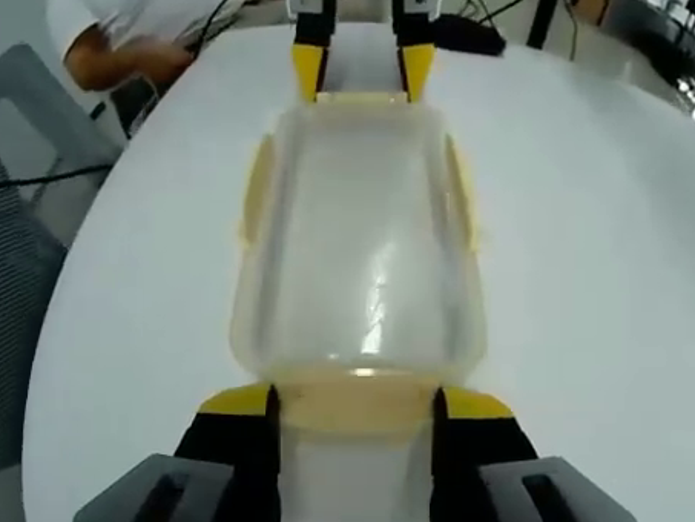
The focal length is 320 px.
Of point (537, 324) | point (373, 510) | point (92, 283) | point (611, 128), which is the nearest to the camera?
point (373, 510)

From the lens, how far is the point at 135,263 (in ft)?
0.601

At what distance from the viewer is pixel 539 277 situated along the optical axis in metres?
0.170

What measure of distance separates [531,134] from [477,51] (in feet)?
0.488

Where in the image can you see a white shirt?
(131,2)

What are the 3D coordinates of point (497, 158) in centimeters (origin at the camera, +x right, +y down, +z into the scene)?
(11.2, -7.5, 21.5)

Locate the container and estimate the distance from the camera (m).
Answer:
(362, 240), 0.178 m

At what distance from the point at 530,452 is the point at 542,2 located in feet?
2.330

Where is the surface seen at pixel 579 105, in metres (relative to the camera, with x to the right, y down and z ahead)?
(0.254, -0.167, 0.258)

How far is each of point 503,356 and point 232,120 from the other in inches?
10.39

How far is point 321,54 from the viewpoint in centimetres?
17.5

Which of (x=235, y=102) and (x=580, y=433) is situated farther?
(x=235, y=102)

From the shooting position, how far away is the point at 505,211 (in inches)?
7.59

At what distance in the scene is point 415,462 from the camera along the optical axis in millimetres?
129

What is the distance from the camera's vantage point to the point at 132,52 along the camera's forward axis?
0.447 m

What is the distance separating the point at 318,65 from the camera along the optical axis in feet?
0.590

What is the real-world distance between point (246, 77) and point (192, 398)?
291mm

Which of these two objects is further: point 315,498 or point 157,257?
point 157,257

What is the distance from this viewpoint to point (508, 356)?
0.150 meters
